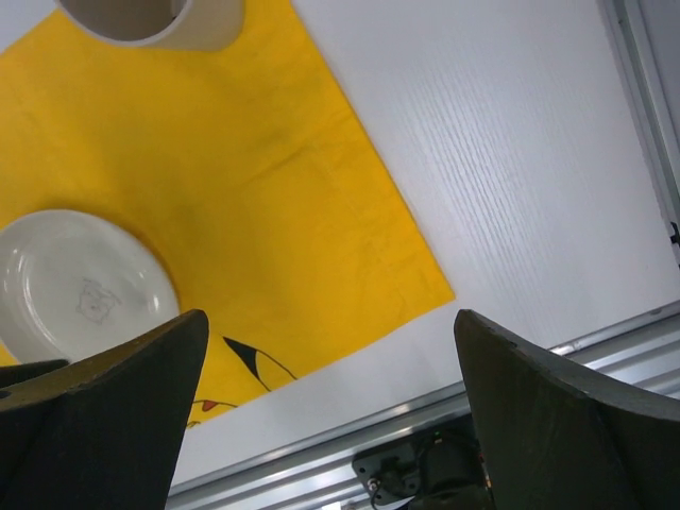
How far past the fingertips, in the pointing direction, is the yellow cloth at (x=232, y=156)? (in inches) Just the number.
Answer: 8.7
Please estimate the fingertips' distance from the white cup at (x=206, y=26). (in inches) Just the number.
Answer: 8.3
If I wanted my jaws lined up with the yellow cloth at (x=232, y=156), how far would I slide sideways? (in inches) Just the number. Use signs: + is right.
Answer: -3.5
